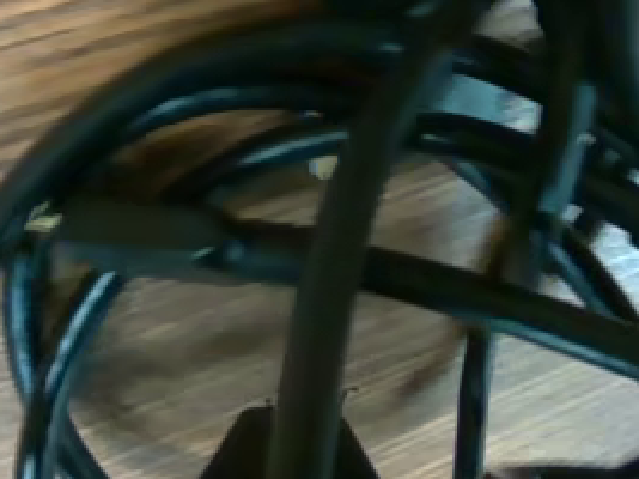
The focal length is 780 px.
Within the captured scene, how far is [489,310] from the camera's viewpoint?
0.293 ft

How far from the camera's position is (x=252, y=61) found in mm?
98

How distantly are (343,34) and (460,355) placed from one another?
78 millimetres

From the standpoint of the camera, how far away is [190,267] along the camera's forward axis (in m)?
0.096

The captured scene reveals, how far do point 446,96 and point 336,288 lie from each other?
0.152 ft

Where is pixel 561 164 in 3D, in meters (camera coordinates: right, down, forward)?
(0.029, -0.009, 0.094)

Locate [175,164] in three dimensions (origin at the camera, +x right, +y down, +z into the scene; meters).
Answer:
(-0.020, -0.011, 0.107)

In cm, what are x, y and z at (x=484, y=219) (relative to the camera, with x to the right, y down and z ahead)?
(2.9, -0.4, 13.7)

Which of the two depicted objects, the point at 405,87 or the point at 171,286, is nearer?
the point at 405,87

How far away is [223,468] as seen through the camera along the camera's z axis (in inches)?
3.03

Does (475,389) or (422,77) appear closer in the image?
(422,77)

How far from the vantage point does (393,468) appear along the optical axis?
0.166 meters

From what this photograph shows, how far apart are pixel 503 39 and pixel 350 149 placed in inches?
1.74

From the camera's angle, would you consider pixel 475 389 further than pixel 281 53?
Yes

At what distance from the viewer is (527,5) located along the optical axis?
0.112 m

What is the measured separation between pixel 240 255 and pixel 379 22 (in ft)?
0.114

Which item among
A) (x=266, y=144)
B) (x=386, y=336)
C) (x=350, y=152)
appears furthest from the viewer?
(x=386, y=336)

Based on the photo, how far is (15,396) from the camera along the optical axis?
119 millimetres

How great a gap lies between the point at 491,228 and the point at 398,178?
0.024 meters

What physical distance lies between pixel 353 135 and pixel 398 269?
1.6cm

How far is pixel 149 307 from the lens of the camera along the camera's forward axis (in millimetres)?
120

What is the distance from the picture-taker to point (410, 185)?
4.97 inches

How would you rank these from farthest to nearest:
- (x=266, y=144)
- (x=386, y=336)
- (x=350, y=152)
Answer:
(x=386, y=336)
(x=266, y=144)
(x=350, y=152)
